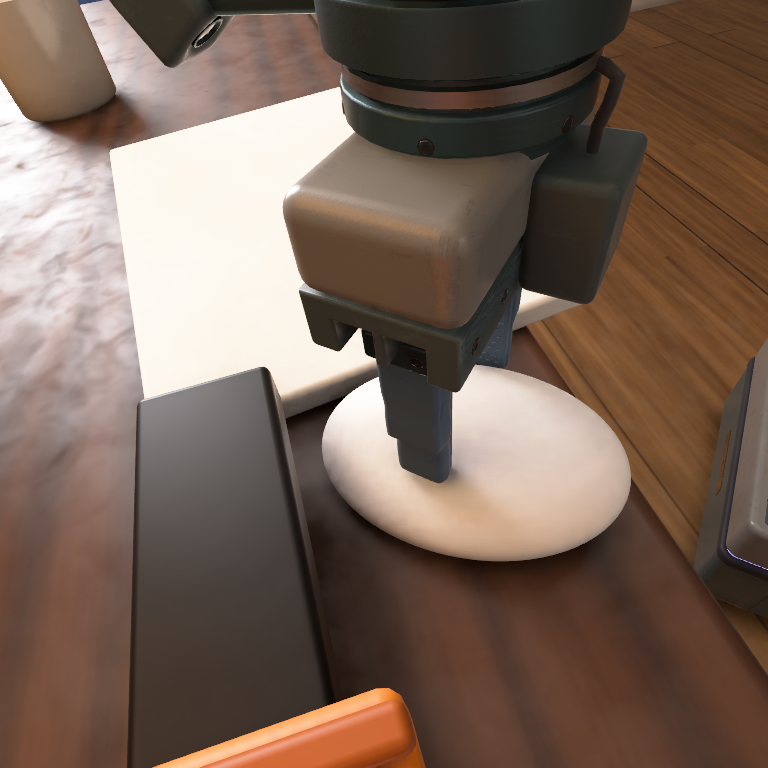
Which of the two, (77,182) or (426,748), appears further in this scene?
(77,182)

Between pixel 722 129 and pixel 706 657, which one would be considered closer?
pixel 706 657

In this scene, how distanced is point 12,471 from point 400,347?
248mm

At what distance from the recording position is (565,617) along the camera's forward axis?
0.675ft

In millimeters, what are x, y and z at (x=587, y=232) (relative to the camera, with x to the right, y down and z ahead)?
(50, -37, 128)

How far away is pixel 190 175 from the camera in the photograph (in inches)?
16.92

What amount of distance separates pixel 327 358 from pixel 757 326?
4.474 feet

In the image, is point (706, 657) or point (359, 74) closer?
point (359, 74)

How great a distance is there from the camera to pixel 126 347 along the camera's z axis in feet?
1.087

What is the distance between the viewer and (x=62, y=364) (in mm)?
327

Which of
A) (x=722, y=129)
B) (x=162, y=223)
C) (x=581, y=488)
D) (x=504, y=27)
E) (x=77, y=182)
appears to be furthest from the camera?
(x=722, y=129)

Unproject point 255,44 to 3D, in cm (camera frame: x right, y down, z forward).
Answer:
(-16.6, -43.9, 67.4)

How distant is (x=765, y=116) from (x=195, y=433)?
7.971ft

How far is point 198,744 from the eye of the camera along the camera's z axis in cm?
14.5

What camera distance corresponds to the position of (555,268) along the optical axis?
0.459 ft

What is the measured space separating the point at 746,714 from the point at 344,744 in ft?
0.518

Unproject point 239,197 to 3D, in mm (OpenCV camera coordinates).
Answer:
(-111, -143, 400)

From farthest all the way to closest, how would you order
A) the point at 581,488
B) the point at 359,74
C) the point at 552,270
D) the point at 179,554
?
1. the point at 581,488
2. the point at 179,554
3. the point at 552,270
4. the point at 359,74

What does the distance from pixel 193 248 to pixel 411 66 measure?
0.297m

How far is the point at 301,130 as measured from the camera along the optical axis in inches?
18.20

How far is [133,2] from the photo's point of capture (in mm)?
141

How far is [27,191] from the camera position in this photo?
47.9cm

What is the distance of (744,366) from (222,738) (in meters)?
1.370
